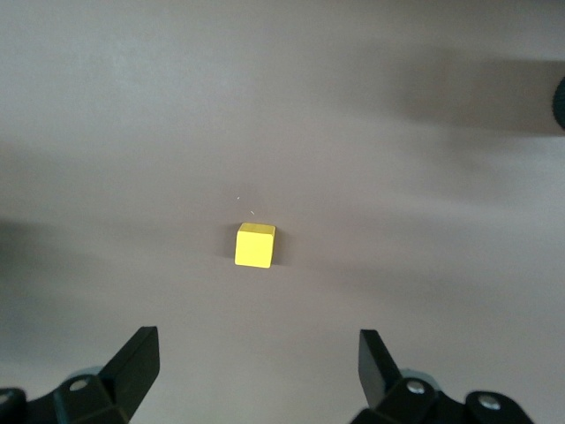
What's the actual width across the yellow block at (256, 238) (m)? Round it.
0.05
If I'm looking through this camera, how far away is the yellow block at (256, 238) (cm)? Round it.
47
